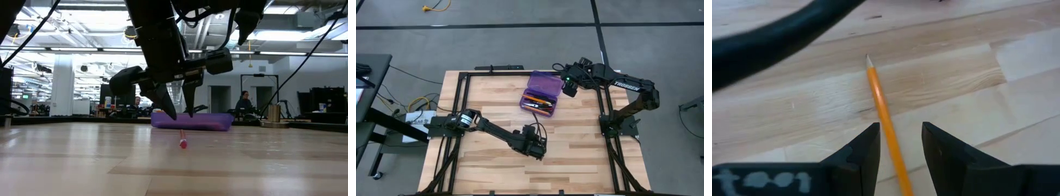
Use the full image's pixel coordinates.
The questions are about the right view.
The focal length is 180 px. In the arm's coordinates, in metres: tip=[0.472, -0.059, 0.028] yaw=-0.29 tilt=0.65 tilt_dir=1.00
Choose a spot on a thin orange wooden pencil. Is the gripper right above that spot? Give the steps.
Thin orange wooden pencil: at (885, 119)
Where the gripper would land: (893, 133)
Error right in the picture ≈ -0.005 m
Error up in the picture ≈ 0.011 m
Picture right, in the arm's axes = (cos(yaw), sin(yaw)) = (cos(-0.29), sin(-0.29)) = (0.958, -0.286)
Picture up, in the arm's axes = (-sin(yaw), cos(yaw)) = (0.286, 0.958)
Move = error right × picture right + error up × picture up = -0.005 × (0.958, -0.286) + 0.011 × (0.286, 0.958) = (-0.002, 0.012) m
Target = tip + move = (0.472, -0.059) + (-0.002, 0.012) = (0.470, -0.047) m
Distance to move = √((-0.002)² + 0.012²) = 0.012 m
Lined up (within 0.02 m)? 0.012 < 0.02, so yes
